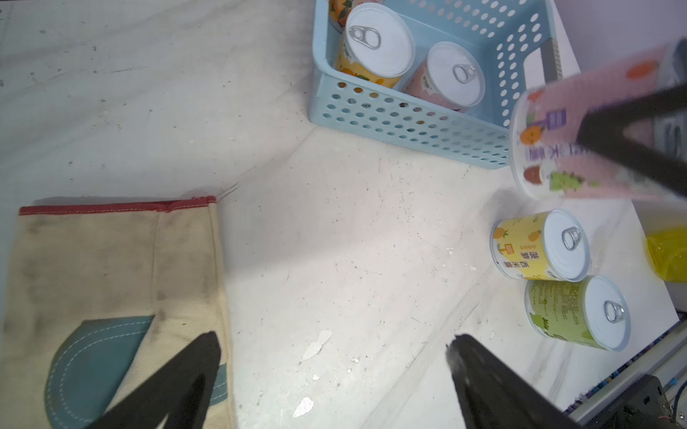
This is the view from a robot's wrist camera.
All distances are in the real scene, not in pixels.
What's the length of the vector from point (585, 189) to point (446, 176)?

approx. 16.9 centimeters

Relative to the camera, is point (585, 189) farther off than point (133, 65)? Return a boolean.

false

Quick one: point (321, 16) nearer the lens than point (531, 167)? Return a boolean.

false

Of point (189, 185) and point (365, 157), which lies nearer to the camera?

point (189, 185)

